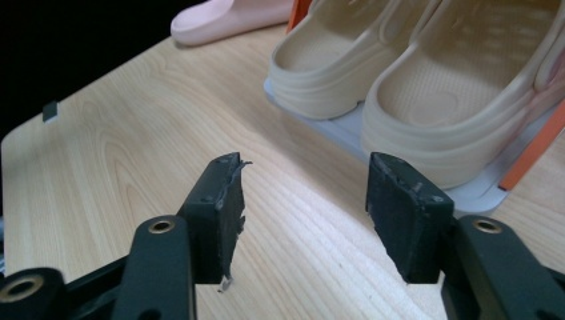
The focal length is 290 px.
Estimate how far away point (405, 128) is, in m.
0.168
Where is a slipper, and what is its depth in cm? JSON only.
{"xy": [469, 84], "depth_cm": 20.8}
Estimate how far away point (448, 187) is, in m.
0.189
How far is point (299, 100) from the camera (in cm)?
24.5
